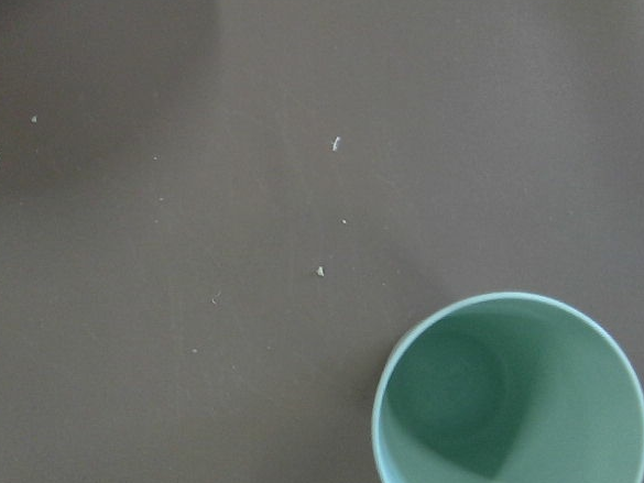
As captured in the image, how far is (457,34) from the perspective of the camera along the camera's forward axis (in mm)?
246

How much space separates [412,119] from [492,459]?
154 millimetres

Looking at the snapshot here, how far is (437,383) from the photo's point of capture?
8.86 inches

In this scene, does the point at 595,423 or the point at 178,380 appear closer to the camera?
the point at 595,423

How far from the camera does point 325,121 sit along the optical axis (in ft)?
0.794

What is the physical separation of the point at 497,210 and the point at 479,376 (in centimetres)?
7.5

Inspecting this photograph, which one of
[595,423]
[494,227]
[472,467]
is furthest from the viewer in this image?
[494,227]

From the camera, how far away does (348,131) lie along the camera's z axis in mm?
241

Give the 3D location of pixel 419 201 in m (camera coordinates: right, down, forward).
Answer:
(0.045, -0.018, 0.236)

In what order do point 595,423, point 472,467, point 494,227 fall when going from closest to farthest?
point 595,423 < point 472,467 < point 494,227

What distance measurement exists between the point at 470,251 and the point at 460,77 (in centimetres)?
8.2

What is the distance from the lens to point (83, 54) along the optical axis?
0.250 meters

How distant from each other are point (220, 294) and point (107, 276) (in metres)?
0.053

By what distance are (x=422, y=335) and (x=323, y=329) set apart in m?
0.044

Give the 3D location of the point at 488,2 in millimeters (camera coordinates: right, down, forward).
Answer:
(79, -114, 247)

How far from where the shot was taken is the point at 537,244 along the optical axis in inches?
9.12

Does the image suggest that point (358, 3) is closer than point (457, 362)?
No

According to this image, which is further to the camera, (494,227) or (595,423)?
(494,227)

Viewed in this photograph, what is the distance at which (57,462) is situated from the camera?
0.740 ft

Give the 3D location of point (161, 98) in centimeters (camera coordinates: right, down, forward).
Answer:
(-7.7, -6.8, 24.6)

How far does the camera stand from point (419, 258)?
0.232 meters

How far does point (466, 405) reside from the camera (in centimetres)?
22.4

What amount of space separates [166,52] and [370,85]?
10.0 centimetres
